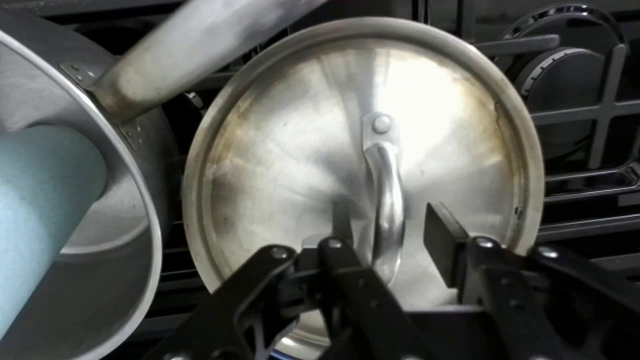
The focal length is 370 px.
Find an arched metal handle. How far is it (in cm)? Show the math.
Position in the image: (378, 124)
Opposite edges: (378, 113), (391, 281)
Apparent size = sqrt((391 - 378)**2 + (281 - 113)**2) = 169 px
Actual size ~ 7.8 cm
Depth = focal length * actual size / apparent size = 370 * 7.8 / 169 = 17.1 cm
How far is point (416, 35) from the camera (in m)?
0.175
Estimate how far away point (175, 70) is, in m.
0.141
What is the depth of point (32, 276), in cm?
16.1
